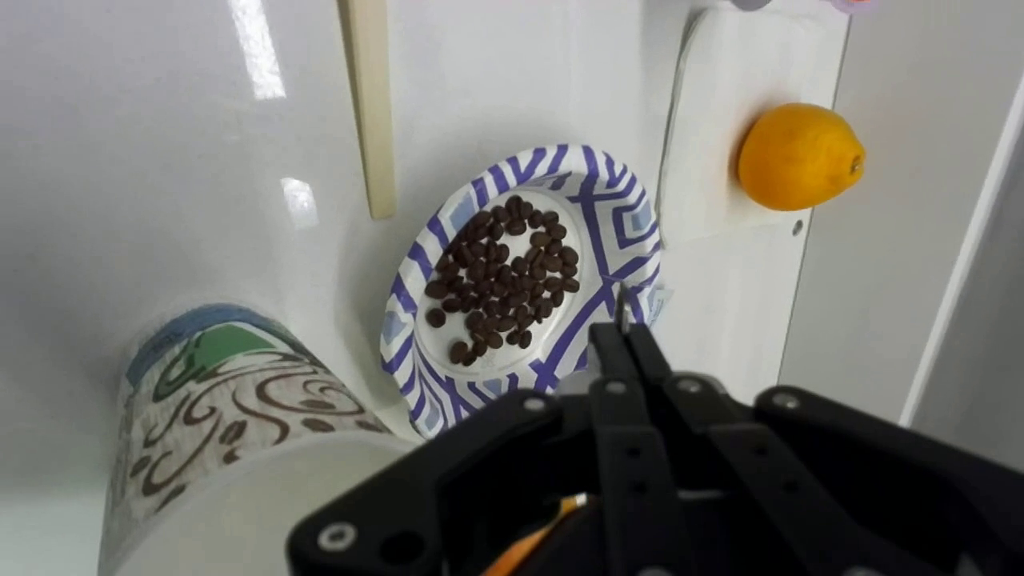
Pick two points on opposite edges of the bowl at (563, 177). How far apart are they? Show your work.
Real span ≈ 13.8 cm
Opposite edges: (390, 374), (644, 190)
Span in pixels = sqrt((644 - 390)^2 + (374 - 190)^2) = 314 px
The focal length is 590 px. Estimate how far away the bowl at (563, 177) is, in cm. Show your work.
Depth = focal length * real span / span in pixels = 590 * 13.8 / 314 = 25.9 cm
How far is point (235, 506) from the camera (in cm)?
12.4
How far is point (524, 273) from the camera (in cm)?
28.5
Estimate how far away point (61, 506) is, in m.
0.212
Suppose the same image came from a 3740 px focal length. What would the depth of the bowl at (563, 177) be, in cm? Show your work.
Depth = focal length * real span / span in pixels = 3740 * 13.8 / 314 = 164.4 cm
